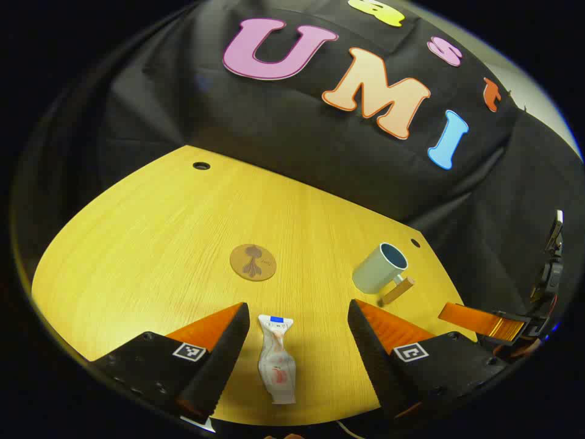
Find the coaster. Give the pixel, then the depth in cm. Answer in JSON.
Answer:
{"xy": [252, 261], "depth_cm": 31.5}

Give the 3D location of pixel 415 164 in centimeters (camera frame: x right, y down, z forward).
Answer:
(44.7, -23.5, 58.8)

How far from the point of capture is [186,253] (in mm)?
277

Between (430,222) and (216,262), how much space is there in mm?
883

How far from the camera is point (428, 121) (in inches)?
18.51

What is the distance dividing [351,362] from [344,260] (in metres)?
0.250

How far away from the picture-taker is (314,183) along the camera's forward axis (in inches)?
26.42

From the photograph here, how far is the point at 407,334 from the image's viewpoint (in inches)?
3.10

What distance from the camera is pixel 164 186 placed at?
36.9 cm

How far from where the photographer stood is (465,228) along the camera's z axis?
0.648 metres

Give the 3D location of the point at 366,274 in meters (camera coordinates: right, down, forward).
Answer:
(0.138, 0.116, 0.333)

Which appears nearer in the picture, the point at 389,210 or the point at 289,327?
the point at 289,327

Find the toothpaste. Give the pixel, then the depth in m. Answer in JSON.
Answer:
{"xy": [276, 361], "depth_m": 0.174}

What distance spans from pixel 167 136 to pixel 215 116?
0.593 feet

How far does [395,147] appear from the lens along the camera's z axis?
562 millimetres

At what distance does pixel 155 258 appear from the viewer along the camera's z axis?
24.1 centimetres

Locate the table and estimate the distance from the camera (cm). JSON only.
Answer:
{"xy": [154, 219], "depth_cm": 29.2}

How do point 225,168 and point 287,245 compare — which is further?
point 225,168

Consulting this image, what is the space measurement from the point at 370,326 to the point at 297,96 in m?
0.624

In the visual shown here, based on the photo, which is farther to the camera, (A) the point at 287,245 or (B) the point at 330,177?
(B) the point at 330,177
